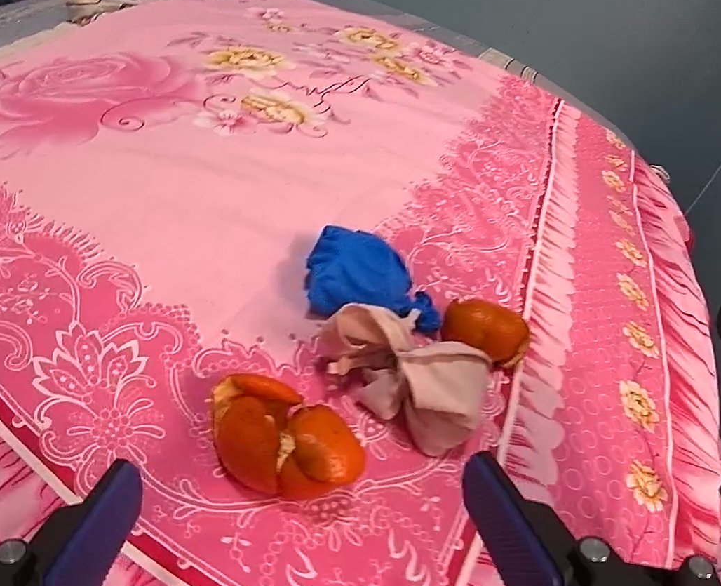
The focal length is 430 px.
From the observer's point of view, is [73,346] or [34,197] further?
[34,197]

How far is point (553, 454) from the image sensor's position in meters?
0.245

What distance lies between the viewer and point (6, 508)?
0.380 feet

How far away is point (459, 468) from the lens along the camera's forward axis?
0.706ft

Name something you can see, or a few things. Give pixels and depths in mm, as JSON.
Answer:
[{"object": "beige wad", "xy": [413, 390], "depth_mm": 196}, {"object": "bed", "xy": [160, 203], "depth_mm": 288}, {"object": "blue wad", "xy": [358, 281], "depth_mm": 254}]

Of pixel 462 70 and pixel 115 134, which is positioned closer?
pixel 115 134

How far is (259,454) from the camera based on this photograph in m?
0.158

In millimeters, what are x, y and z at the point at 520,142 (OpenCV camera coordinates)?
(231, -218, 563)

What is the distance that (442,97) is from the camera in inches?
24.53

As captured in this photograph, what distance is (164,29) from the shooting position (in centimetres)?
56.2

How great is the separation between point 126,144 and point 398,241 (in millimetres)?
253

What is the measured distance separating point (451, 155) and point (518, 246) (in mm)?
153

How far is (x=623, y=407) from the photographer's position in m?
0.307

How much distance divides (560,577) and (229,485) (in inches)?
5.92

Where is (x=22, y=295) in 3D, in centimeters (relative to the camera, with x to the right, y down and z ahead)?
(-19.4, -0.4, 19.4)

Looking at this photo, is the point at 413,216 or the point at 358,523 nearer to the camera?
the point at 358,523

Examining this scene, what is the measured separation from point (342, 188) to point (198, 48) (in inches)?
14.91

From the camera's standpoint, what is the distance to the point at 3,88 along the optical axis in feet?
1.186
